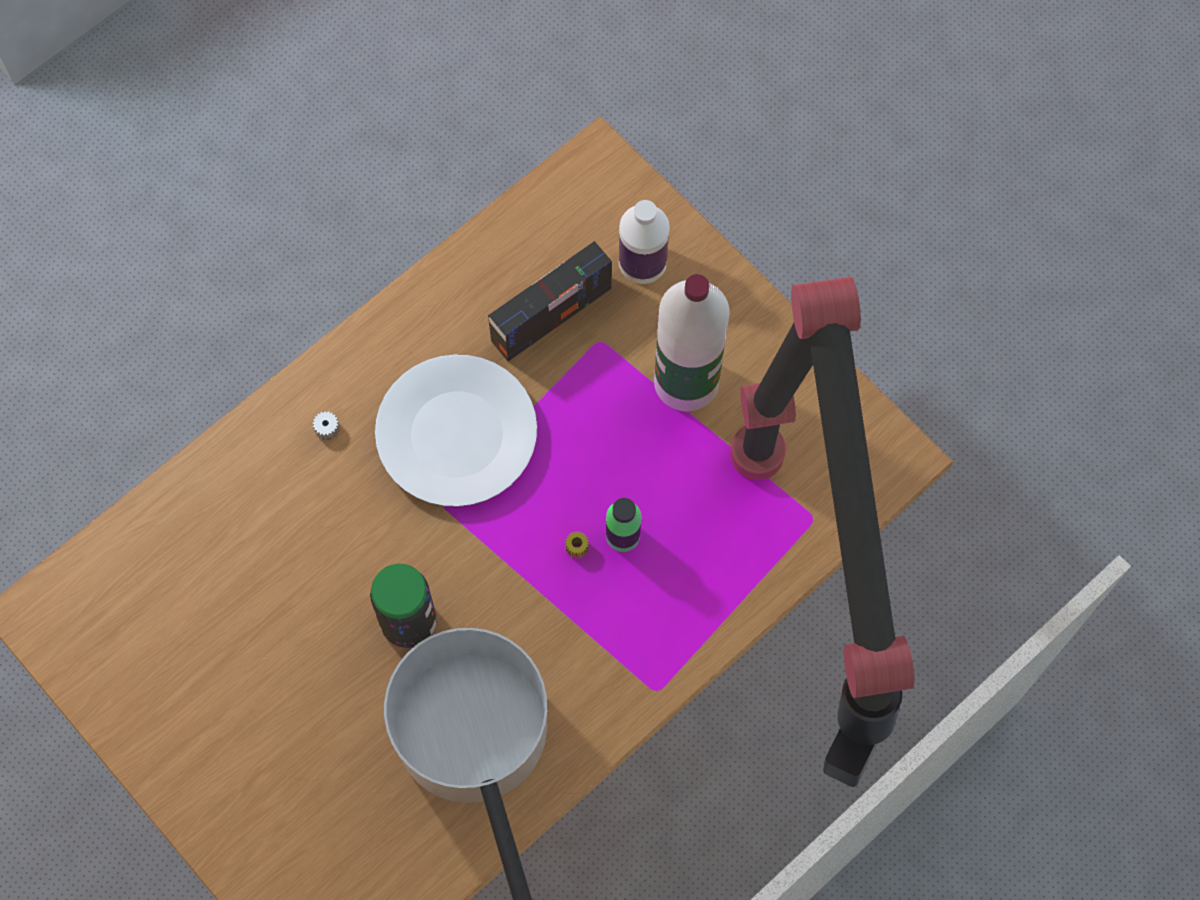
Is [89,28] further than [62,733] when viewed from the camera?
Yes

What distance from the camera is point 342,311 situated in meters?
3.517

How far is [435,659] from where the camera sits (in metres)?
2.670

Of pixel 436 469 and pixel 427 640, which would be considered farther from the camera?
pixel 436 469

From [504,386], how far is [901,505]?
0.553m

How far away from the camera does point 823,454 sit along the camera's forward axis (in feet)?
9.163

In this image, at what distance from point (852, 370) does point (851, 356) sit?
1.4 cm

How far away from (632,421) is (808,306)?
761 millimetres

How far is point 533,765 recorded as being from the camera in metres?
2.623

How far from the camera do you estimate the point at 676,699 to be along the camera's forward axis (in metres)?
2.678

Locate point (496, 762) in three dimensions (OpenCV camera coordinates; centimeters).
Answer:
(-13.1, 39.6, 264.5)

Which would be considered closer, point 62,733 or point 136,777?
point 136,777

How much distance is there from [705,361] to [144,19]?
5.105 feet

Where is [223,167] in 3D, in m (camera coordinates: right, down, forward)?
(-0.650, -0.488, 3.609)

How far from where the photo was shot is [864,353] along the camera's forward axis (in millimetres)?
3493

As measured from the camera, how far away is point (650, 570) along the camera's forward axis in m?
2.737

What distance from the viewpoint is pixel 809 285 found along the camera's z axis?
208.5cm

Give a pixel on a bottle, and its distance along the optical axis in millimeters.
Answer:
(643, 243), 2769 millimeters
